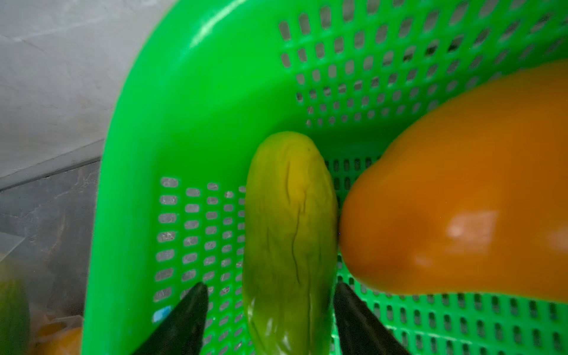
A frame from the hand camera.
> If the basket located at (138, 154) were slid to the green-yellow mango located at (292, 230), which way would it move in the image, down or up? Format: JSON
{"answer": "down"}
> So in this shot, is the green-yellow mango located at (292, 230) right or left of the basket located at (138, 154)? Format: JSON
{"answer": "right"}
